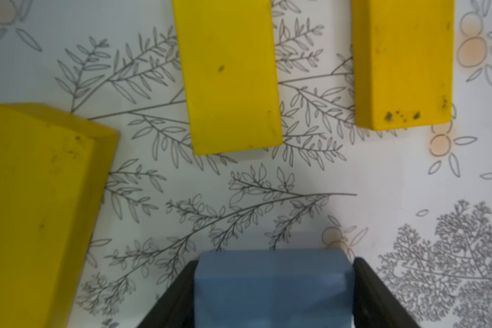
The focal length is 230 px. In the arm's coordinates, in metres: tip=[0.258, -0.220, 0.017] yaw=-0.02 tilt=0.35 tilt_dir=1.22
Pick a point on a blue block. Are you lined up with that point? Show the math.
Blue block: at (273, 294)
Spot straight below the gripper: (272, 270)
Gap right in the image ≈ -0.001 m
Gap up in the image ≈ 0.000 m
Image right, in the arm's axes = (cos(yaw), sin(yaw)) = (cos(-0.02), sin(-0.02)) = (1.000, -0.020)
Image up, in the arm's axes = (-sin(yaw), cos(yaw)) = (0.020, 1.000)
Move = gap right × image right + gap up × image up = -0.001 × (1.000, -0.020) + 0.000 × (0.020, 1.000) = (-0.001, 0.000) m
New position = tip + move = (0.258, -0.220) + (-0.001, 0.000) = (0.257, -0.220) m
Length of the move = √((-0.001)² + 0.000²) = 0.001 m
Lined up (within 0.02 m)? 0.001 < 0.02, so yes
